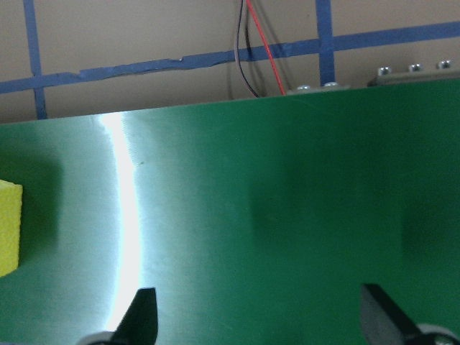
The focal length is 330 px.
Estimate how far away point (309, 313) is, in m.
0.185
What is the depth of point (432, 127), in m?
0.163
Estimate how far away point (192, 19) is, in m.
0.251
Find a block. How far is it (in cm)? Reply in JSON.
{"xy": [8, 226], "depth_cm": 21.3}
